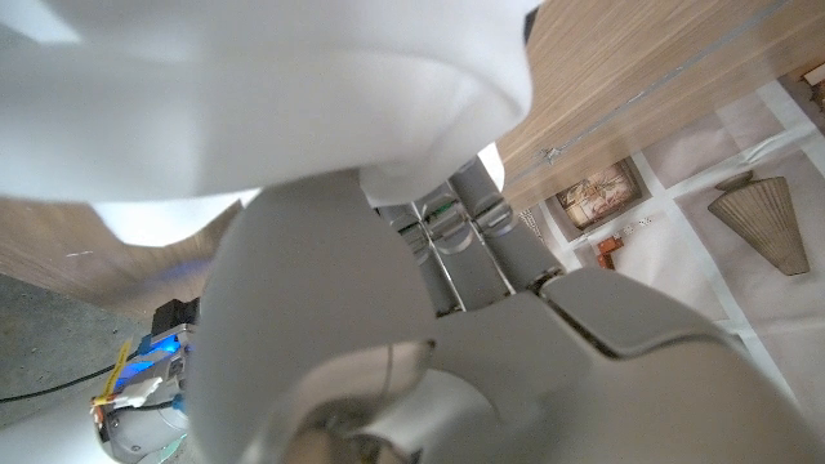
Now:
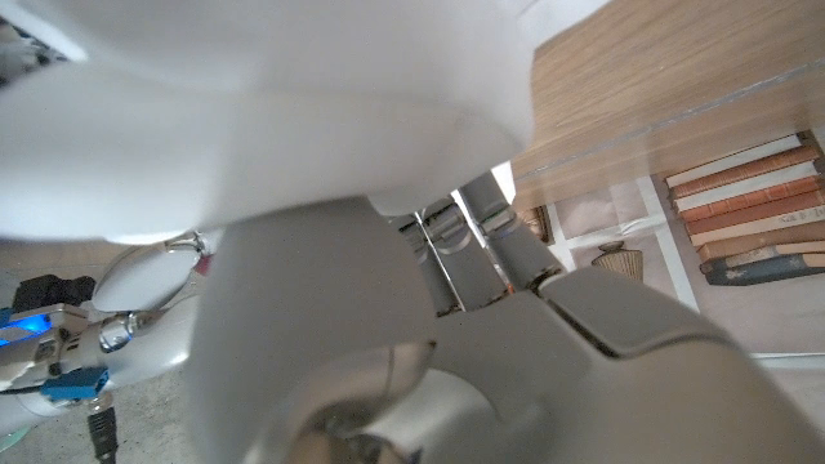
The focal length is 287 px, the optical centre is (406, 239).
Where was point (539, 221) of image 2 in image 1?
[624, 176]
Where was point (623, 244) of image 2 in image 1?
[752, 174]
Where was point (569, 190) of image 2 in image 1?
[658, 129]
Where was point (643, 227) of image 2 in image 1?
[781, 146]
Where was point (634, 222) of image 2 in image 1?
[765, 143]
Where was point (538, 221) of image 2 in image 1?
[623, 176]
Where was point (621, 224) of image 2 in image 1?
[745, 151]
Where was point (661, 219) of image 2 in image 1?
[808, 129]
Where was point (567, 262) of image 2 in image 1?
[673, 215]
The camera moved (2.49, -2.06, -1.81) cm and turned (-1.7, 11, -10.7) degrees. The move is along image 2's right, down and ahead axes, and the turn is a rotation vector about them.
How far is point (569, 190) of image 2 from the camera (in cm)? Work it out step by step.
Match in image 1: (658, 129)
Lens distortion: small, but non-square pixels can throw off triangulation
Depth by eye: about 47.9 cm
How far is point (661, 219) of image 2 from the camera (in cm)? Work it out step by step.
Match in image 1: (808, 129)
Lens distortion: small, but non-square pixels can throw off triangulation
Depth by eye: about 45.9 cm
